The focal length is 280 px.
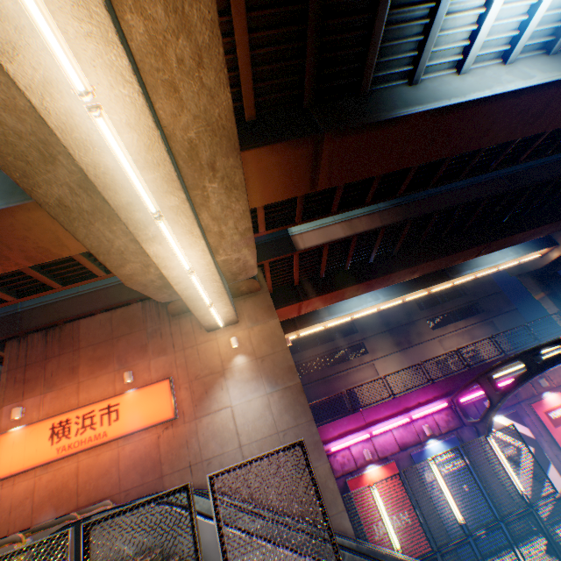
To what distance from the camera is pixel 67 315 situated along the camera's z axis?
1362 centimetres

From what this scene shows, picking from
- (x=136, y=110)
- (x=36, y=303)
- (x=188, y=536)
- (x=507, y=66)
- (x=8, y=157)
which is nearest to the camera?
(x=136, y=110)

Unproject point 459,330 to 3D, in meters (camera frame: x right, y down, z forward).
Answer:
(24.56, 6.79, 38.44)

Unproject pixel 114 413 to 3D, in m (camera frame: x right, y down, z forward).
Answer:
(-6.67, 5.33, 11.26)

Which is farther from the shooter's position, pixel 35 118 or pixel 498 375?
pixel 498 375

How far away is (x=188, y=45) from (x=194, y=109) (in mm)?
988

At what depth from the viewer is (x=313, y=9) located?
6297mm

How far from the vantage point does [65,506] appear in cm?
1002

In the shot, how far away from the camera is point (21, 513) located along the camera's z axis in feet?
32.6

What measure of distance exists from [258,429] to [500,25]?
51.4 feet

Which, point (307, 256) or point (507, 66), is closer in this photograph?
point (507, 66)

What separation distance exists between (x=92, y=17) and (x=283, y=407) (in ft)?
38.9

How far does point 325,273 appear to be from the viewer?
18.5m

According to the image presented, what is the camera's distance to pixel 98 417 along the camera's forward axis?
36.7 feet

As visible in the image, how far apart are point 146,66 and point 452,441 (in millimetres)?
18735

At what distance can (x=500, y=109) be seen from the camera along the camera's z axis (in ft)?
29.6

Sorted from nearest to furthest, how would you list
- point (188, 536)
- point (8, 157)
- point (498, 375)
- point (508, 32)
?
point (8, 157), point (188, 536), point (508, 32), point (498, 375)

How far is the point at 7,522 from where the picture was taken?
32.2 feet

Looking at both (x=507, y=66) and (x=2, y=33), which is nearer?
(x=2, y=33)

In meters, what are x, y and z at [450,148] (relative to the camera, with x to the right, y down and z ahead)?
(6.00, -4.64, 9.87)

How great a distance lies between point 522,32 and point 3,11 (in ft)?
41.0

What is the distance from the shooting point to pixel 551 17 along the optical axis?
8688mm

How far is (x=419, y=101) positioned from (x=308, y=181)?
3.95 m
